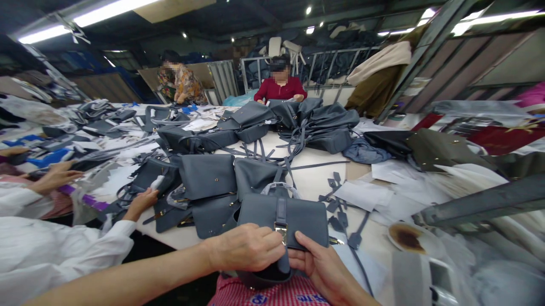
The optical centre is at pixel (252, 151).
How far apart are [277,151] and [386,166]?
570mm

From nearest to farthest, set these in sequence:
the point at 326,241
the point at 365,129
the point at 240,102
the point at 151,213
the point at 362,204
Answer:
the point at 326,241 → the point at 362,204 → the point at 151,213 → the point at 365,129 → the point at 240,102

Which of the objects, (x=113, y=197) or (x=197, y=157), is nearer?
(x=197, y=157)

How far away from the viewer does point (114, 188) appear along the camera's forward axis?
31.02 inches

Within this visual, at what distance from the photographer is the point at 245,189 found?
502mm

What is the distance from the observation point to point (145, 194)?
592 mm

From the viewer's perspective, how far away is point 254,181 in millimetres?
566

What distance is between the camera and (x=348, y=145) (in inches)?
31.57

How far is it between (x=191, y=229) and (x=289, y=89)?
1.677 m

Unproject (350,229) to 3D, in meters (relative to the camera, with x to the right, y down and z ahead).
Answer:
(0.344, 0.366, 0.472)

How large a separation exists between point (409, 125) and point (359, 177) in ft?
3.285

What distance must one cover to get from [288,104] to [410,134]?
693mm

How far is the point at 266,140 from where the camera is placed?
3.307 feet

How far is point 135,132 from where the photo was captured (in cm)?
132.0

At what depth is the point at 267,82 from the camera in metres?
1.497

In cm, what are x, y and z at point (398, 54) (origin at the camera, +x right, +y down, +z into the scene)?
(73.2, -65.3, 67.2)

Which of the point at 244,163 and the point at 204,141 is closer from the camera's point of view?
the point at 244,163

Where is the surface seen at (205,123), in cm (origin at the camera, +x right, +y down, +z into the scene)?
(-45.2, -36.3, 128.5)

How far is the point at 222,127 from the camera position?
101.9 centimetres

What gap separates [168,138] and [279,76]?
1270mm

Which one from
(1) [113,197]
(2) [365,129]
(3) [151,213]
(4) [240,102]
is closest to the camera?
(3) [151,213]

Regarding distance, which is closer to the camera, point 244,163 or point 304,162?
point 244,163

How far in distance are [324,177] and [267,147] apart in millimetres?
412
